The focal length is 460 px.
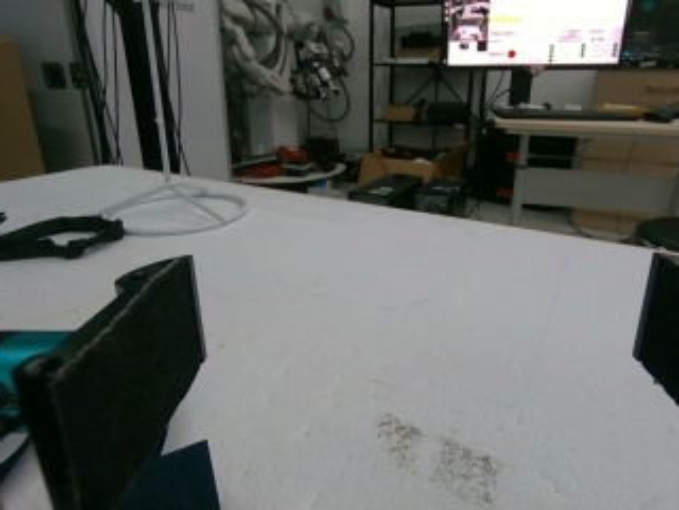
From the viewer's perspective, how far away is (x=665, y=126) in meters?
1.23

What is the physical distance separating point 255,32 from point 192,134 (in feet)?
3.03

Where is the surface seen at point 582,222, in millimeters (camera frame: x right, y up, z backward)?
(1339, 181, -2452)

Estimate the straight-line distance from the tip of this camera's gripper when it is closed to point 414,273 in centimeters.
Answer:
22.1

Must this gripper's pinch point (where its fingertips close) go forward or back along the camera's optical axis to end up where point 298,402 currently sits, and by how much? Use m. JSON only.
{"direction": "forward", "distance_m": 0.091}

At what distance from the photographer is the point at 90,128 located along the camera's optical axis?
2.02 meters

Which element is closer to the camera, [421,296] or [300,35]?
[421,296]

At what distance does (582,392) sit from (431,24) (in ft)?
10.65

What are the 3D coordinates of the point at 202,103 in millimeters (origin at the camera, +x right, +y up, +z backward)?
(-682, 762, -2356)

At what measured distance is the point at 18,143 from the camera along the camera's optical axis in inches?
70.51

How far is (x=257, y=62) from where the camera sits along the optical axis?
2.77m

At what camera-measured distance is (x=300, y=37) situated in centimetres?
302.6

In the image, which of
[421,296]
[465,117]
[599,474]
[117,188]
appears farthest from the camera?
[465,117]

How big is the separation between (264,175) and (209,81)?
0.75 meters

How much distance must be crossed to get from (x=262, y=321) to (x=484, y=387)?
0.420 feet

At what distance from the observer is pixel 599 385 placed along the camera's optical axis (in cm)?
20.7

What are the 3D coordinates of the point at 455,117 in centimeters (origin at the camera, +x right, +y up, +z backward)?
(73.3, 86.6, -287.1)

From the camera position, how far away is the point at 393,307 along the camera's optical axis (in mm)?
282

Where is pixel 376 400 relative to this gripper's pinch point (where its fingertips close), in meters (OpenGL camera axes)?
(0.000, -0.058, -0.091)

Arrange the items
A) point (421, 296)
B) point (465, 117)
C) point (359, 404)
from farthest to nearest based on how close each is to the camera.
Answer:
point (465, 117) > point (421, 296) > point (359, 404)

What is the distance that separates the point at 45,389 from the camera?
2.15 inches

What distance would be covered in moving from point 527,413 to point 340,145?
3.47 metres

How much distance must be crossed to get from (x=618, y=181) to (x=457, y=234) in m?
1.59

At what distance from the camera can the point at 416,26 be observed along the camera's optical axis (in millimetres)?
3046

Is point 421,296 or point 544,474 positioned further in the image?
point 421,296

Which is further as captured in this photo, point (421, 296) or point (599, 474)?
point (421, 296)

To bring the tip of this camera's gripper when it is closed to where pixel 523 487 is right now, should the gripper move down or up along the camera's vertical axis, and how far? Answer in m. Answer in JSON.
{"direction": "down", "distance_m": 0.075}
